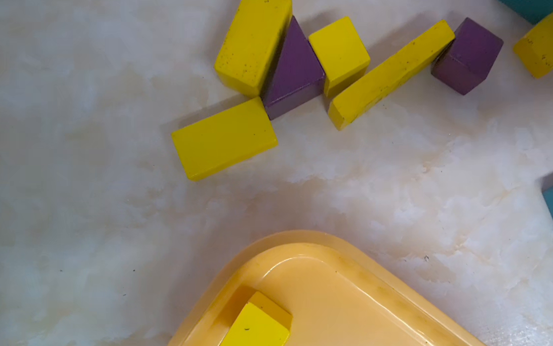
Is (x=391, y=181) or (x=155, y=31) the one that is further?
(x=155, y=31)

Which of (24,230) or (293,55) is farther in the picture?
(24,230)

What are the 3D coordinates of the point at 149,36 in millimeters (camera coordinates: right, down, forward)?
(-82, -84, 246)

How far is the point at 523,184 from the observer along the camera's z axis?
0.711 feet

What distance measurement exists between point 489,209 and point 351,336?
129 millimetres

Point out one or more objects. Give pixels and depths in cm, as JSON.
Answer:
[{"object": "purple cube", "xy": [468, 55], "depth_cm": 20.2}, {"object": "purple wedge", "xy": [294, 65], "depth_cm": 20.9}, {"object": "yellow cube", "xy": [257, 337], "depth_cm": 18.6}, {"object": "marble table", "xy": [56, 220], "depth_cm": 23.5}]

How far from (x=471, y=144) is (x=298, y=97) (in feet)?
0.418

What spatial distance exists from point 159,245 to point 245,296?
0.064 m

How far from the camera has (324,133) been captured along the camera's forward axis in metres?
0.231

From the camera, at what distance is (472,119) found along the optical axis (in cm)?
22.5

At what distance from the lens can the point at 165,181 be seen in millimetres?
234

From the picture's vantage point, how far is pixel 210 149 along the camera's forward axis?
0.720 feet

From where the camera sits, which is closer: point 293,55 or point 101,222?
point 293,55

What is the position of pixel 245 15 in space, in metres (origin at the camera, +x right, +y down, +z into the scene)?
(-0.016, -0.089, 0.214)

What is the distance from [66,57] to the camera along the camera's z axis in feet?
0.813

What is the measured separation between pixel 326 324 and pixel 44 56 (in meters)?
0.245

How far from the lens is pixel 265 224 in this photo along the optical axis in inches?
8.90

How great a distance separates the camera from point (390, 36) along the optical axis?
9.30 inches
